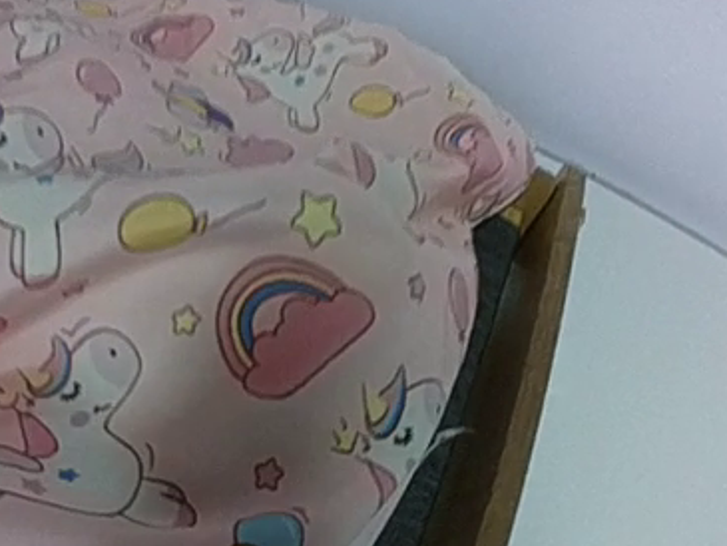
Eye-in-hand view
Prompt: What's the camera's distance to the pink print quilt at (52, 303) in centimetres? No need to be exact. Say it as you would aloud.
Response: thirteen centimetres

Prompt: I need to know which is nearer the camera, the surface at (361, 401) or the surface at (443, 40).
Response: the surface at (361, 401)

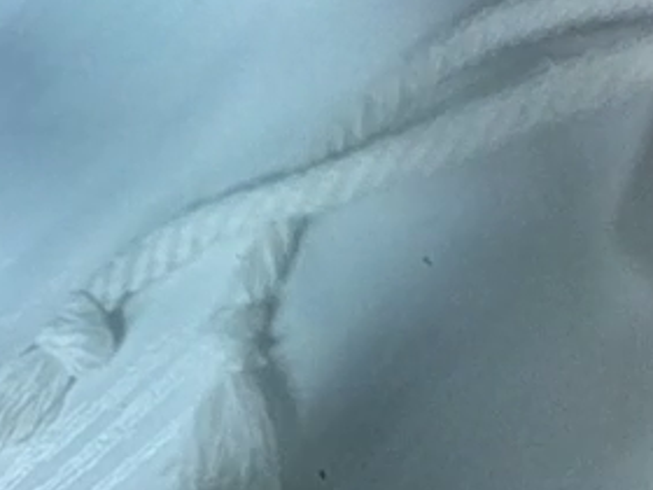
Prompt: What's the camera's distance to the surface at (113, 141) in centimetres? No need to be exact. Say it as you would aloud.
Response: eleven centimetres

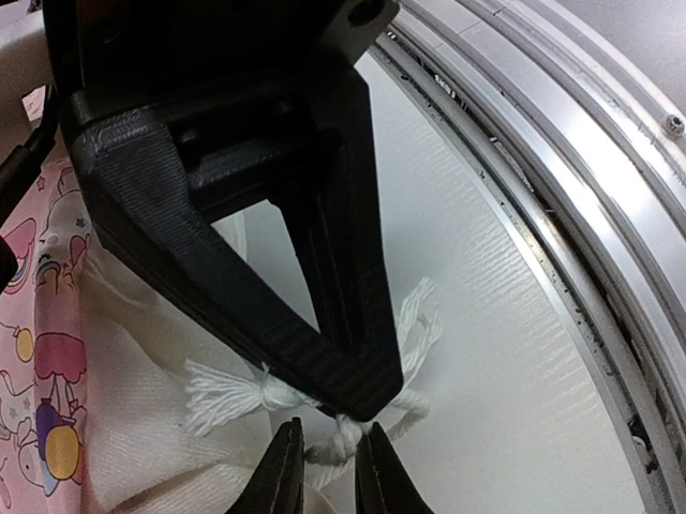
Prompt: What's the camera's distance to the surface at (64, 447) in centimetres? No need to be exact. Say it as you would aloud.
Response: seven centimetres

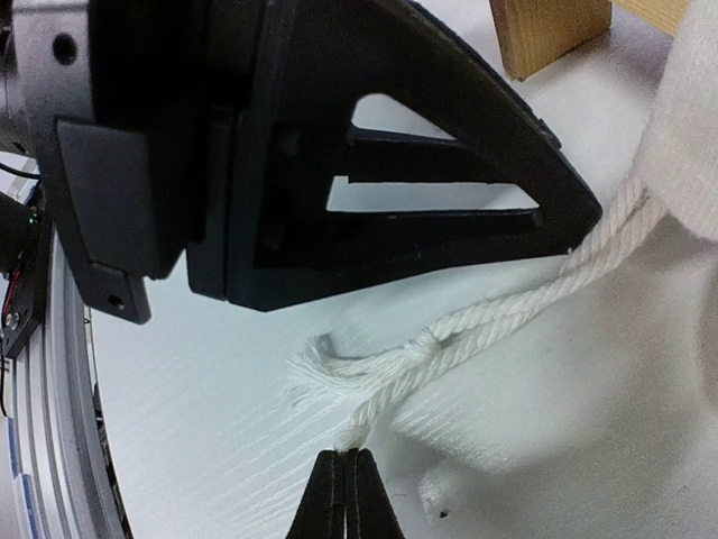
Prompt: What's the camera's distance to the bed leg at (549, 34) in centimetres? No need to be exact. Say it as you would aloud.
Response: twelve centimetres

